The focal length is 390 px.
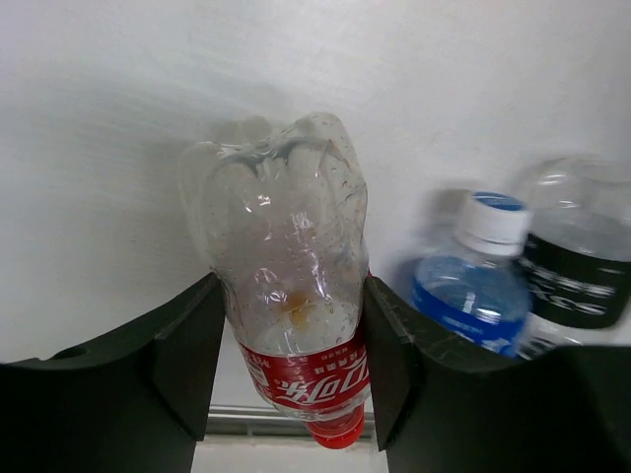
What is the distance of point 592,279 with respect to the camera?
0.190 m

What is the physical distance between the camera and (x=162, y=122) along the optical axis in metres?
0.171

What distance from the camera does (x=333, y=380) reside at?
0.130 m

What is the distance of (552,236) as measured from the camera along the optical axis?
0.202 m

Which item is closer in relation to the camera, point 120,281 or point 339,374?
point 339,374

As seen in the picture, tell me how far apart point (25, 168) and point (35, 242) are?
1.47 inches

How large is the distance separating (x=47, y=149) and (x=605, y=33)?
27.1 centimetres

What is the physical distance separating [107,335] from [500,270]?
0.183 m

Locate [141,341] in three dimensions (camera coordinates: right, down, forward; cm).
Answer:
(-3.5, 2.1, 8.2)

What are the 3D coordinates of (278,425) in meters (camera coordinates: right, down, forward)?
(-0.022, 0.136, 0.284)

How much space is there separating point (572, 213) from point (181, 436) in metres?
0.250

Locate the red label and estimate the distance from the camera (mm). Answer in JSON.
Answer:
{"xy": [308, 378], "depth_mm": 127}

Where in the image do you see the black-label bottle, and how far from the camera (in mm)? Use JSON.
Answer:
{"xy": [577, 276], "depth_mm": 192}

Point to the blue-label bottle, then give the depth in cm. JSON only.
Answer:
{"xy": [471, 296], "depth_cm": 19.1}

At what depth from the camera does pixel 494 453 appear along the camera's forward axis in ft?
0.167

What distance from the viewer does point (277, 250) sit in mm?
130

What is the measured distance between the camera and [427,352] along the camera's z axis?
2.95 inches

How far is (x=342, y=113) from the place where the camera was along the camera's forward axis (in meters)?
0.185

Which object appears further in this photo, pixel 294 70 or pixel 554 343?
pixel 554 343

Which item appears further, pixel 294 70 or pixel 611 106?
pixel 611 106
